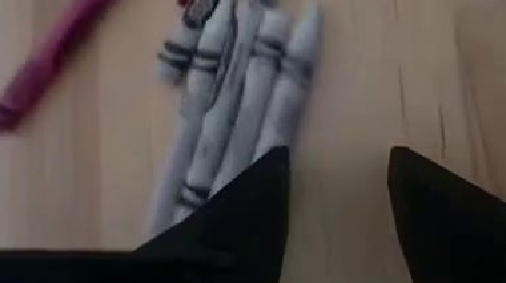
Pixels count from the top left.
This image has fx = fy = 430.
(1) Going straight to the silver-grey crayon at (285, 108) from the pink crayon at (25, 89), does the wrist move toward the image's left or right side?
Solution: right
(2) If a zoomed-in crop is centered on the pink crayon at (25, 89) and I want it on the silver-grey crayon at (285, 108) instead, which way do I slide the crop, right or left?
Solution: right
